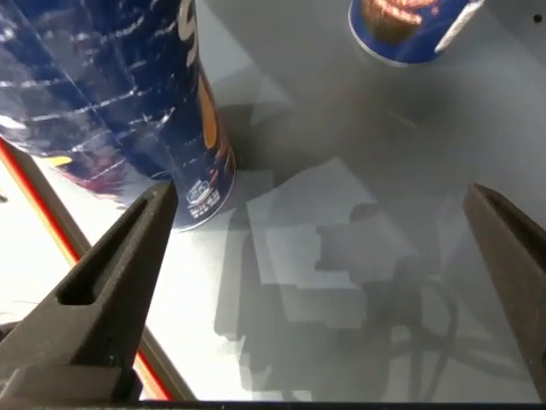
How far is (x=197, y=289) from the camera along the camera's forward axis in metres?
0.196

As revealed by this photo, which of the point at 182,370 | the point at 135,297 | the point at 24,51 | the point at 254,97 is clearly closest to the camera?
the point at 24,51

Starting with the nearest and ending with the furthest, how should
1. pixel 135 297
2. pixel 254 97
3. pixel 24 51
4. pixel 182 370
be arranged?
1. pixel 24 51
2. pixel 135 297
3. pixel 182 370
4. pixel 254 97

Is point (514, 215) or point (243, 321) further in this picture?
point (243, 321)

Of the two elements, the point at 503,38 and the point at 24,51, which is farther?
the point at 503,38

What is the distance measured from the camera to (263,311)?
194mm

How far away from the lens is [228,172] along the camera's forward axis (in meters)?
0.189

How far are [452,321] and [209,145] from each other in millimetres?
161

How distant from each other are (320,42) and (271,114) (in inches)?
2.44

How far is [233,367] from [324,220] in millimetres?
90

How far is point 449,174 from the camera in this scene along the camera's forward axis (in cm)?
22.6

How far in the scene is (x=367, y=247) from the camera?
0.208 m

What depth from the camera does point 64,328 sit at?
71 mm

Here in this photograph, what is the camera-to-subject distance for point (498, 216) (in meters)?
0.098

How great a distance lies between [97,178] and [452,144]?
0.206m

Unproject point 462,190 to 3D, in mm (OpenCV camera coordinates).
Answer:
(117, -9, 224)

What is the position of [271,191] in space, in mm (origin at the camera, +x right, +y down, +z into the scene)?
(-1, -7, 214)

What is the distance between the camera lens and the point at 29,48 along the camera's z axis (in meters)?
0.068

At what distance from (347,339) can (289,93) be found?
0.147 m

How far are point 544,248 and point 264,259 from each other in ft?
0.449

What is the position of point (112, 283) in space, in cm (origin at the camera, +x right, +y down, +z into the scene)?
(-3.4, 1.7, 8.2)

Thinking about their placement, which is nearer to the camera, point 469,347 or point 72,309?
point 72,309

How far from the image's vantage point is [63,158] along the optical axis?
10.7 cm
